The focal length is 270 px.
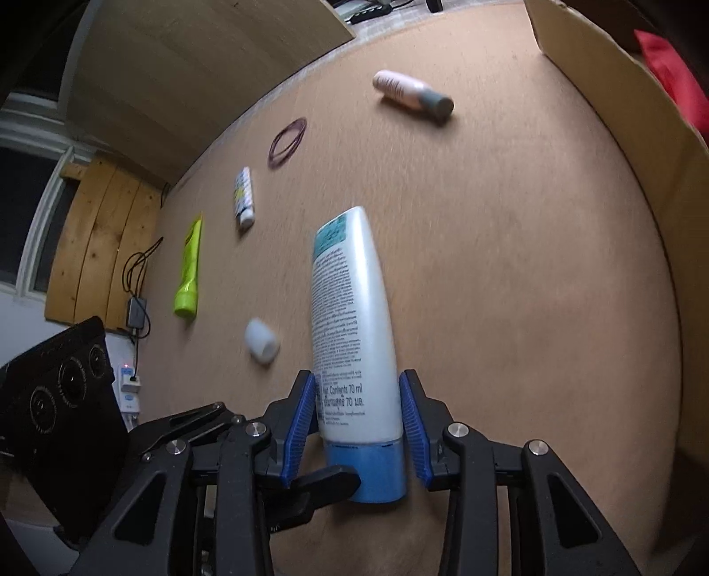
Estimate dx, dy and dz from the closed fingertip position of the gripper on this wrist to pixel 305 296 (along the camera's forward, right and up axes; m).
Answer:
(0.044, -0.034, 0.043)

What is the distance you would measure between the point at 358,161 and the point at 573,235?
0.140 meters

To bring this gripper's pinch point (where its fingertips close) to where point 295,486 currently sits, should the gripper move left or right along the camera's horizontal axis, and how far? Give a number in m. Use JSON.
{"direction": "left", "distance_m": 0.024}

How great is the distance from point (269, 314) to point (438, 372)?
5.03 inches

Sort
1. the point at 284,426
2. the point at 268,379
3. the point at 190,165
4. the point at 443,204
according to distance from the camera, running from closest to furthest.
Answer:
the point at 284,426 < the point at 443,204 < the point at 268,379 < the point at 190,165

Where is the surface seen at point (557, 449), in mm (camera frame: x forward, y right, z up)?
(78, 84, -60)

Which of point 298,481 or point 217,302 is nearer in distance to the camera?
point 298,481

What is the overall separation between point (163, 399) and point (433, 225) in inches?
17.06

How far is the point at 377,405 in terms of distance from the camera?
0.103 m

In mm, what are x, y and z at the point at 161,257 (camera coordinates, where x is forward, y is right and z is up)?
(436, -386, 97)

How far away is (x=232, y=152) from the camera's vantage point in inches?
12.36

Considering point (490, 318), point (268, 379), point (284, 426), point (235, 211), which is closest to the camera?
point (284, 426)

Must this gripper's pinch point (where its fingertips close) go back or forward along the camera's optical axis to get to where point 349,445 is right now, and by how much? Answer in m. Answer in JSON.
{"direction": "back", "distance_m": 0.026}

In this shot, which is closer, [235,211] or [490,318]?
[490,318]

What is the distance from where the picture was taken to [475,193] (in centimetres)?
11.8

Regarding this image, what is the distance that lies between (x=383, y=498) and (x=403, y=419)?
3.9 cm

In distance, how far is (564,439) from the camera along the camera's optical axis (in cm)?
7.8

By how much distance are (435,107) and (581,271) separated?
0.120 metres

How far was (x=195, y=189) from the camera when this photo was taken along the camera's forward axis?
382 mm

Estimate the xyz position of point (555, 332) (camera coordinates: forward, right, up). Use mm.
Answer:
(89, 82, -11)

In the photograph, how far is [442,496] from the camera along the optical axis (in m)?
0.102

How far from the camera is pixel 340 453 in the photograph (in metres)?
0.104

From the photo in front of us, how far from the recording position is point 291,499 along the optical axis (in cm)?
8.2

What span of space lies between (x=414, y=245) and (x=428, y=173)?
4.5 centimetres

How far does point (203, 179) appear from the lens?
1.200 feet

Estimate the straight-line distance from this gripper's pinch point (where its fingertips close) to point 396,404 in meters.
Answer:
0.028

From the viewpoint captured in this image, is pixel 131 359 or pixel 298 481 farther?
pixel 131 359
